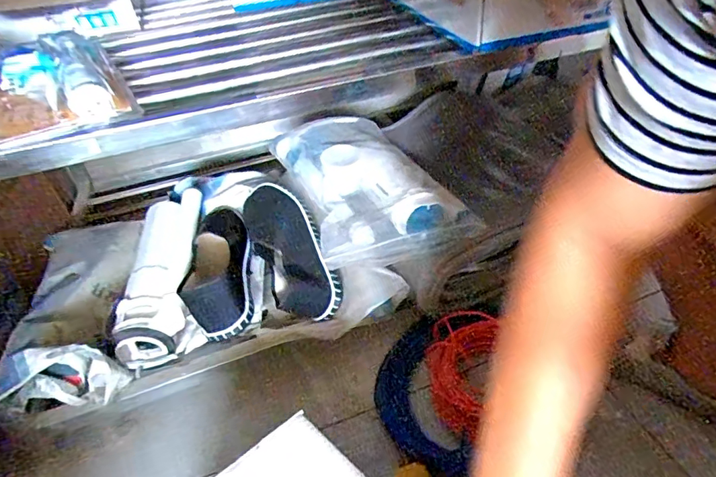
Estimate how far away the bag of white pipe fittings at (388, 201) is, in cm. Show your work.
Endpoints: (343, 116), (412, 258)
Physical size: about 25.1 cm
Size in pixels = sqrt((412 - 343)^2 + (258 - 116)^2) = 158 px
Focal length: about 470 px
Depth = focal length * physical size / size in pixels = 470 * 25.1 / 158 = 74.7 cm
